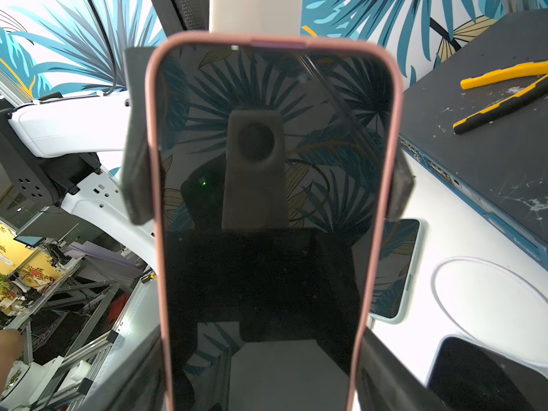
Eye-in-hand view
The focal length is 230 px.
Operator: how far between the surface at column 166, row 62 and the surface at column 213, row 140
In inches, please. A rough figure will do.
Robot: 1 inch
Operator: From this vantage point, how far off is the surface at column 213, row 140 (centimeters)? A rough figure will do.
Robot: 7 centimeters
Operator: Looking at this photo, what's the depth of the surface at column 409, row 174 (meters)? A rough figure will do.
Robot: 0.07 meters
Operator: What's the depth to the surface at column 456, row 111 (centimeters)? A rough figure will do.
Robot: 40 centimeters
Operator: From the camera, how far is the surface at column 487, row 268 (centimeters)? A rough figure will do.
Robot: 27 centimeters
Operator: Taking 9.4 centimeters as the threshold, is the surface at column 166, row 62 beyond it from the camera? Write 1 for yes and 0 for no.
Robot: 0
